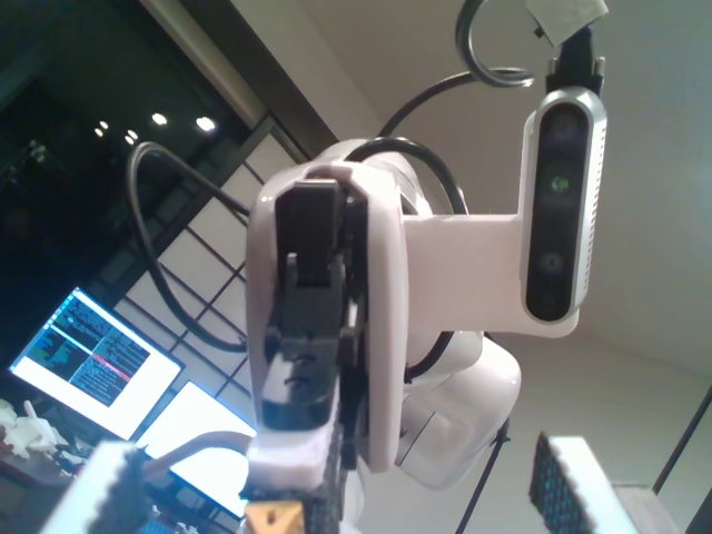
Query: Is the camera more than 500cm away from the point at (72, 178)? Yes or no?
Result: no
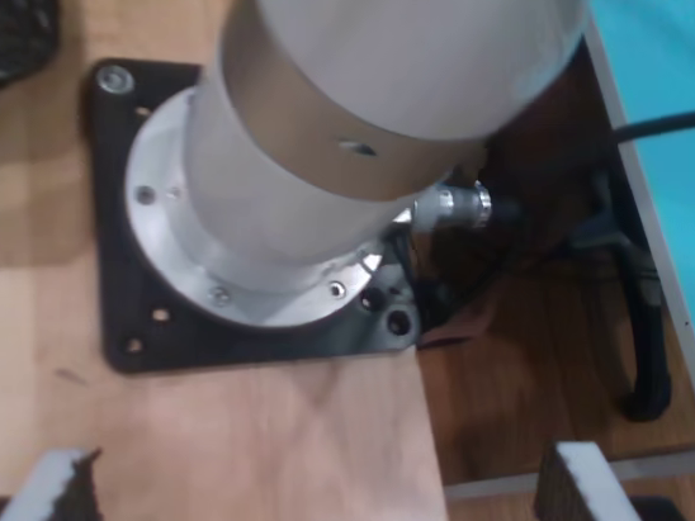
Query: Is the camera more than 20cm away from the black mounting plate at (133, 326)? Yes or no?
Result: yes
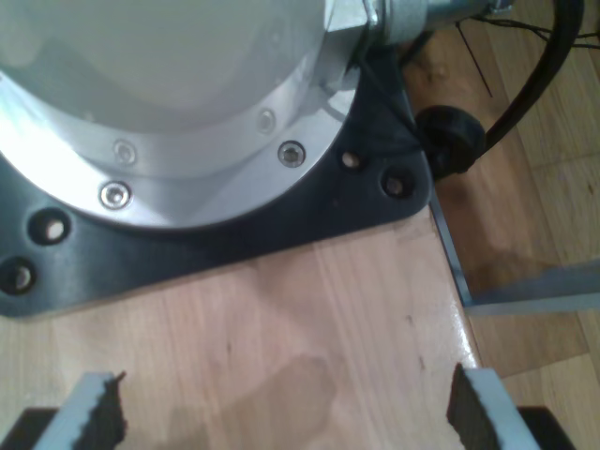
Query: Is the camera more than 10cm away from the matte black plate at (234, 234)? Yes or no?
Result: yes
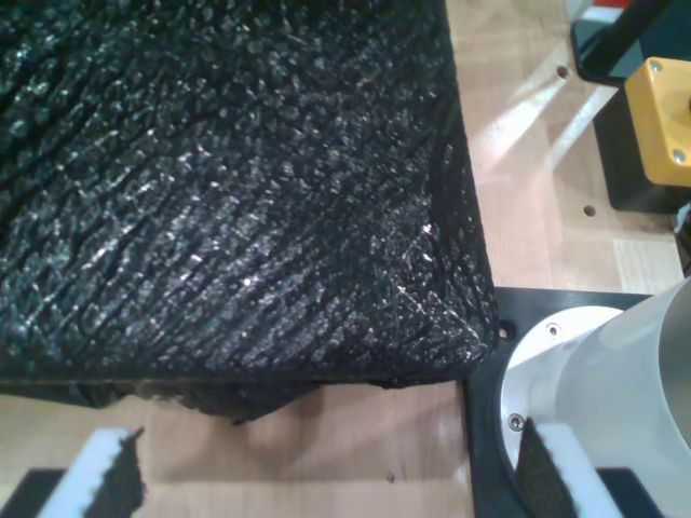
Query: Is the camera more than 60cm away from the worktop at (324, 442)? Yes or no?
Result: no
